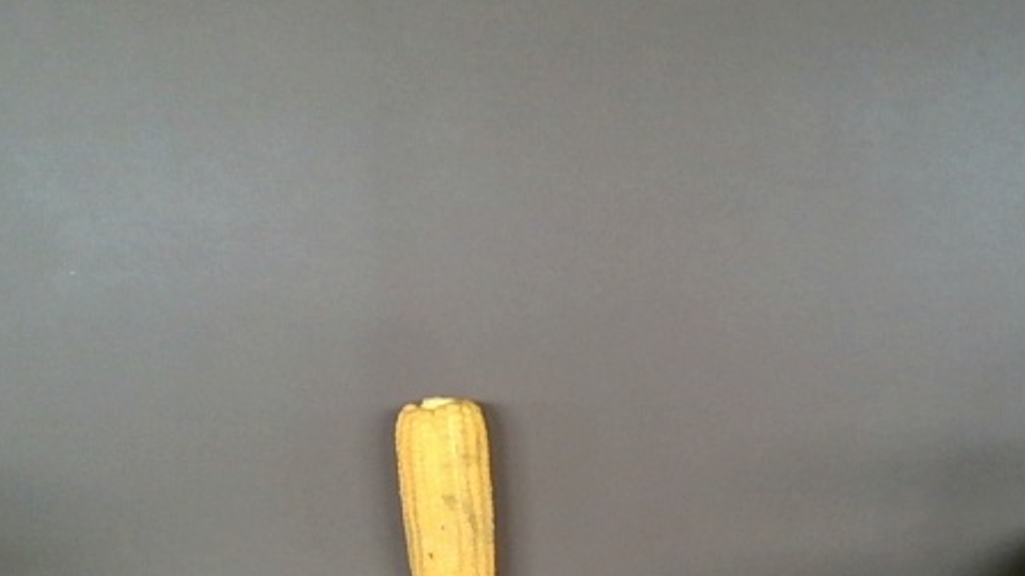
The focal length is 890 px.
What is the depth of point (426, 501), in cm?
48.5
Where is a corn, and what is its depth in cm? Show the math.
Pixel: (440, 440)
Edge pixels: (407, 536), (493, 530)
Size in pixels = √((493 - 407)² + (536 - 530)²) = 86 px
Real size ≈ 4.8 cm
Distance = focal length · real size / size in pixels = 890 · 4.8 / 86 = 49.7 cm
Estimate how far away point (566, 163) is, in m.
0.500
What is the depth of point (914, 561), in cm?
52.7
